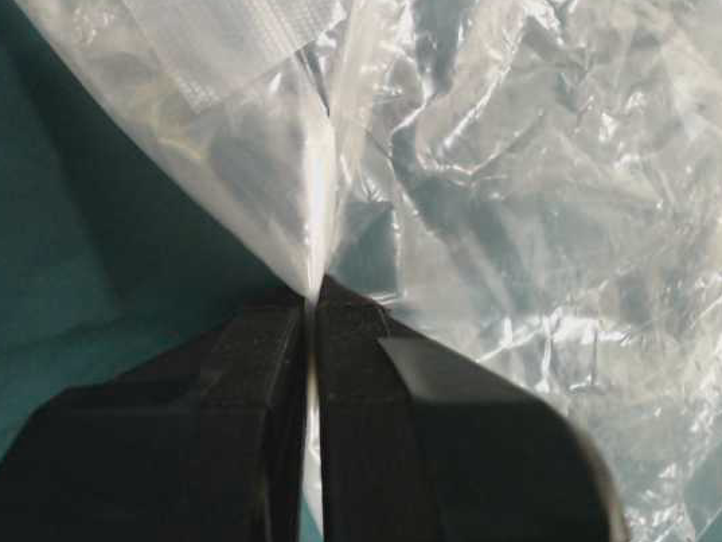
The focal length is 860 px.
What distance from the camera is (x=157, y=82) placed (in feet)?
0.506

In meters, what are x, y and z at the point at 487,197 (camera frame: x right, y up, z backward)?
(0.027, 0.016, -0.185)

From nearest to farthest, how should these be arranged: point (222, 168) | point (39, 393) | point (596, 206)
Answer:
point (39, 393) → point (222, 168) → point (596, 206)

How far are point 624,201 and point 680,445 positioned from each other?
0.067 meters

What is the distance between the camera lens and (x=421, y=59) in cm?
17.6

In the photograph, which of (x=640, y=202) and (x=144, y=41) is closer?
(x=144, y=41)

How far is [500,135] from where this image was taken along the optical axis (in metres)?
0.185

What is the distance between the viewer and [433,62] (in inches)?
6.97

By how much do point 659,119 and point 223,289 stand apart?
11.0 cm

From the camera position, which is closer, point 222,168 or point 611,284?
point 222,168

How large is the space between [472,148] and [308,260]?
0.154 ft

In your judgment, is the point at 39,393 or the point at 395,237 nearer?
the point at 39,393

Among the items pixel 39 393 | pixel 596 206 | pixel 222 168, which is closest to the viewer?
pixel 39 393

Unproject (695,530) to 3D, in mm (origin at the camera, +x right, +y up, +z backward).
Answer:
(88, -68, -227)

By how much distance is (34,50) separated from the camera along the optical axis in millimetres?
143

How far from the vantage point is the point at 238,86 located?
0.516 ft

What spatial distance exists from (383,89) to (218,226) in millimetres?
44

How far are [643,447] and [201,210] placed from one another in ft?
0.410

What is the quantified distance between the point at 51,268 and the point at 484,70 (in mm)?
99

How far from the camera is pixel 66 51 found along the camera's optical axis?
15.0 cm

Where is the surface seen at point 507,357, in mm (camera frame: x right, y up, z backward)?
(32, -19, -191)

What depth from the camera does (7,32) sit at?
13.1 cm

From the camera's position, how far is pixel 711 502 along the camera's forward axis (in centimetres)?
22.8
